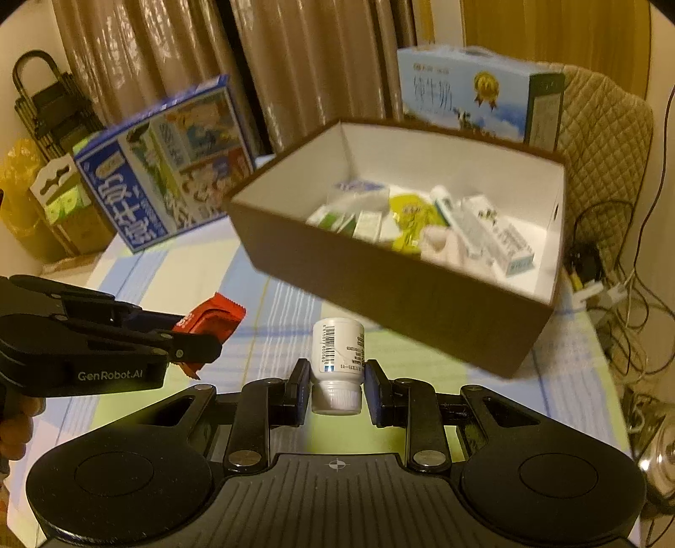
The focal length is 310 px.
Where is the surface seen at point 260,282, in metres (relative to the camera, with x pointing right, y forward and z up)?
(-0.097, 0.395, 0.011)

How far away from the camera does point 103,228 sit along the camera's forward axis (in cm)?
99.2

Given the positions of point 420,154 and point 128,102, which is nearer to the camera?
point 420,154

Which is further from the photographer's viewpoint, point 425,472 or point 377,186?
point 377,186

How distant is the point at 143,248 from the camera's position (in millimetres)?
498

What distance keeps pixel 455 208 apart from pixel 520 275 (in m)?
0.123

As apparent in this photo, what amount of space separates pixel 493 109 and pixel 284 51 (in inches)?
46.83

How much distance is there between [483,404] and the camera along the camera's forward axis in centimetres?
7.5

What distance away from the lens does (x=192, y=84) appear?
1.186 meters

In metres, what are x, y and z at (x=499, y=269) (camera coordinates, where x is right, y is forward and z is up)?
(0.191, 0.339, 0.025)

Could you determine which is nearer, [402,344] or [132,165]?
[402,344]

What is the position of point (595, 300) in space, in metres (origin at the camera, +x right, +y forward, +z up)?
(0.633, 0.583, -0.023)

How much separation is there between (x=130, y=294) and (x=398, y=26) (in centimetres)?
131.8

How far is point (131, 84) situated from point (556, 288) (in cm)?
192.7

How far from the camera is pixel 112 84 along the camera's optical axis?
111.8 cm

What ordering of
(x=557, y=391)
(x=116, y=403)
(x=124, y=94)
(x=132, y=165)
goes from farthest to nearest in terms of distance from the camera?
(x=124, y=94) → (x=132, y=165) → (x=116, y=403) → (x=557, y=391)

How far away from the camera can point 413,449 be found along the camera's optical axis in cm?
6.0

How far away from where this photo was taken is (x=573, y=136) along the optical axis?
454 mm

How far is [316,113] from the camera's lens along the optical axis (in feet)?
4.352

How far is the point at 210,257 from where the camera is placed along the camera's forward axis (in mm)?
448

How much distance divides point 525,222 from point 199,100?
487 millimetres

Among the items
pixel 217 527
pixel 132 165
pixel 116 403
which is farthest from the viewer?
pixel 132 165

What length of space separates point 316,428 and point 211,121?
42.1cm
